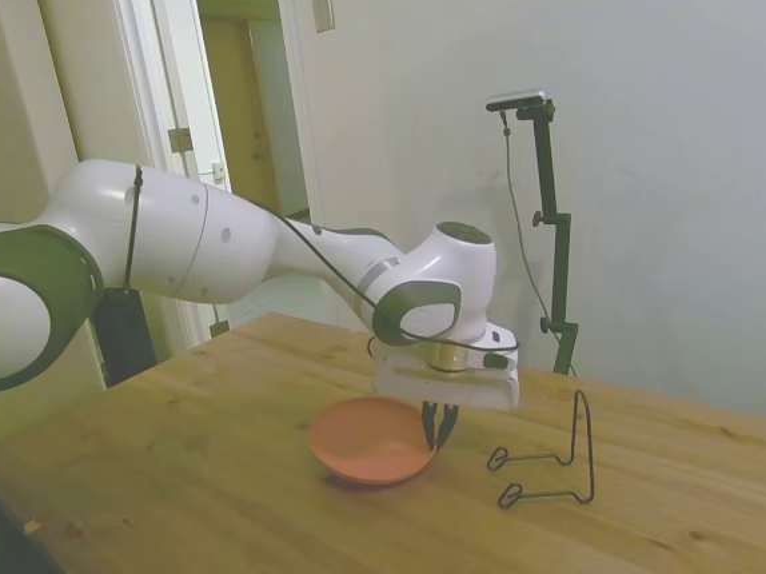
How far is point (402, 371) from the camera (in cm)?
70.9
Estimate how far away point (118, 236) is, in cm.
41.3
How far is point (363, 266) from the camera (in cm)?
61.8
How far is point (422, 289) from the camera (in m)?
0.57
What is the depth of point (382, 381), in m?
0.72
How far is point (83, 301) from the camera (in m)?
0.38
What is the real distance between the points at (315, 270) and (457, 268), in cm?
17.2
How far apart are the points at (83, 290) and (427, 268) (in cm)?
34.9
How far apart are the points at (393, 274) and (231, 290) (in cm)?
19.2
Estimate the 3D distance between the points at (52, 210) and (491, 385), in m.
0.55
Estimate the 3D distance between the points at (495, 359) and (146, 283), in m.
0.42
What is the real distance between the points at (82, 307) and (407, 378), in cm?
45.0
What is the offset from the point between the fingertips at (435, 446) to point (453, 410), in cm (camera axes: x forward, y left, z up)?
-4.8, -1.6, 6.7
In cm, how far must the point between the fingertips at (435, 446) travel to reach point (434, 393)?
11.5
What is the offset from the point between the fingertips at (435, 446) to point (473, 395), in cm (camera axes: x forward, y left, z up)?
-7.3, -3.7, 9.5
